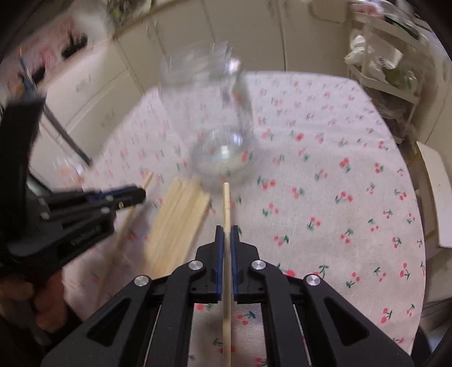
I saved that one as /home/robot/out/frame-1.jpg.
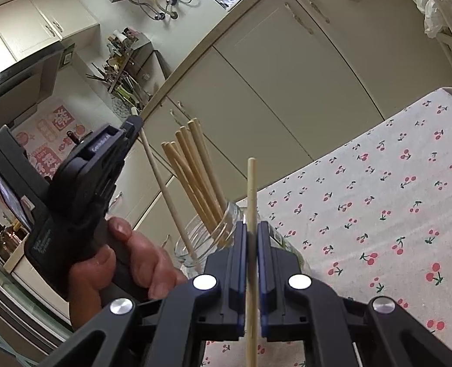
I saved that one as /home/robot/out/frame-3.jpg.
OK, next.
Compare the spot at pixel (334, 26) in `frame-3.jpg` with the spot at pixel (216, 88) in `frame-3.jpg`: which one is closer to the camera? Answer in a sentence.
Of the spot at pixel (334, 26) in `frame-3.jpg` and the spot at pixel (216, 88) in `frame-3.jpg`, the shallower in depth is the spot at pixel (334, 26) in `frame-3.jpg`.
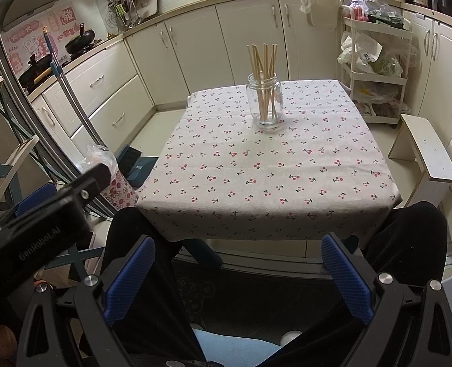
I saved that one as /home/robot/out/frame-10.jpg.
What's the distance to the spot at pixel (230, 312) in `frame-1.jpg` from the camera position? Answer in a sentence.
Seen from the camera, the spot at pixel (230, 312) in `frame-1.jpg` lies at a depth of 11.0 centimetres.
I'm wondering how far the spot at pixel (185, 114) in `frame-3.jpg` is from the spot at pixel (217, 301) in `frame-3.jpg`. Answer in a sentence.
The Euclidean distance from the spot at pixel (217, 301) in `frame-3.jpg` to the spot at pixel (185, 114) in `frame-3.jpg` measures 124.2 centimetres.
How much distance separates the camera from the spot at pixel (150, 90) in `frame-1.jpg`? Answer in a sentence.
Along the camera's viewing axis, the spot at pixel (150, 90) in `frame-1.jpg` is 38.4 centimetres out.
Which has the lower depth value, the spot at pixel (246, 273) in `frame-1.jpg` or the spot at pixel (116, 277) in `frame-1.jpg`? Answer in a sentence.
Of the spot at pixel (246, 273) in `frame-1.jpg` and the spot at pixel (116, 277) in `frame-1.jpg`, the lower depth value goes to the spot at pixel (246, 273) in `frame-1.jpg`.
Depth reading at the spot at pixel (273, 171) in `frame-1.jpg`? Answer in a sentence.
In camera coordinates, the spot at pixel (273, 171) in `frame-1.jpg` has a depth of 17.3 centimetres.
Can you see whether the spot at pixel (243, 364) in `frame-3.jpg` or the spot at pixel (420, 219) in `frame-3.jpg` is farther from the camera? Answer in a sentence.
In terms of distance to the camera, between the spot at pixel (243, 364) in `frame-3.jpg` and the spot at pixel (420, 219) in `frame-3.jpg` the larger belongs to the spot at pixel (243, 364) in `frame-3.jpg`.
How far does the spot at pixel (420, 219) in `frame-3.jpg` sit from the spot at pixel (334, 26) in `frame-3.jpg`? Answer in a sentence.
The direct distance between the spot at pixel (334, 26) in `frame-3.jpg` and the spot at pixel (420, 219) in `frame-3.jpg` works out to 79.1 centimetres.
